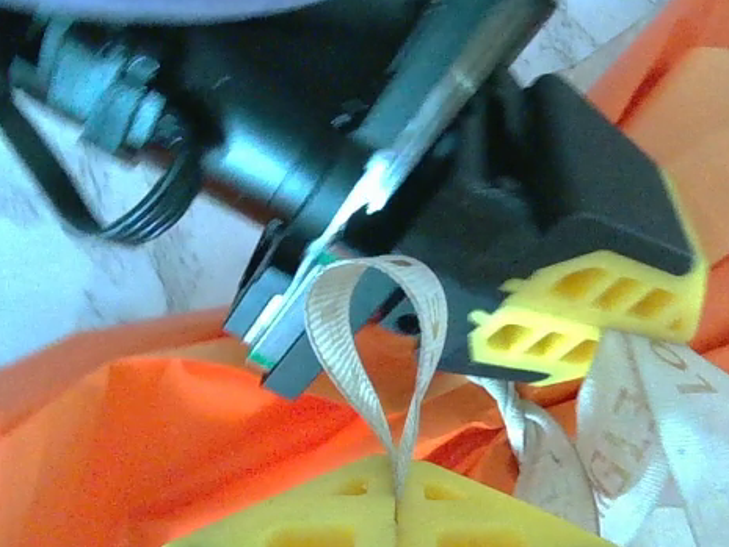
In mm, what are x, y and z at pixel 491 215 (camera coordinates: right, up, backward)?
(20, 9, -98)

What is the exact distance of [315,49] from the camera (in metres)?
0.097

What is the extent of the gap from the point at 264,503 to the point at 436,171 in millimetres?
56

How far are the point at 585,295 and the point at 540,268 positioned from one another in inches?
0.57

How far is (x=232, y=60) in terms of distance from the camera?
95 millimetres

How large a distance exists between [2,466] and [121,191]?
5.48 inches

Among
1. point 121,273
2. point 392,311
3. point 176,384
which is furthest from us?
point 121,273

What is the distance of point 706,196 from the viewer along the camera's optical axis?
0.170m

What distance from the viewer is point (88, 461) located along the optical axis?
0.144 m

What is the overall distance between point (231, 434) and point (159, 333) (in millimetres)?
34

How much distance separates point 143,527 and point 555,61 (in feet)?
0.778

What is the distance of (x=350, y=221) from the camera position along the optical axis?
105mm

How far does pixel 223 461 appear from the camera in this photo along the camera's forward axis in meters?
0.173

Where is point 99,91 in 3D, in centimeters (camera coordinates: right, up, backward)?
(-4.2, 2.9, -9.8)

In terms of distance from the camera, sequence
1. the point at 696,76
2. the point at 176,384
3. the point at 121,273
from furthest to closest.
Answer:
the point at 121,273, the point at 696,76, the point at 176,384

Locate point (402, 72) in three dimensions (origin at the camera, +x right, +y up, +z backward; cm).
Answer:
(0.6, 3.0, -9.1)

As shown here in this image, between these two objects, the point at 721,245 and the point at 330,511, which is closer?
the point at 330,511

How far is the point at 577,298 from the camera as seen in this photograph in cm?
11.5

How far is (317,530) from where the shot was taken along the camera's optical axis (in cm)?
7.2

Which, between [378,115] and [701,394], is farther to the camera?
[701,394]

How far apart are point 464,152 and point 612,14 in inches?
8.87

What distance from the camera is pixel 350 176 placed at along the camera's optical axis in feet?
0.328

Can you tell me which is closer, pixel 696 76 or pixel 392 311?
pixel 392 311
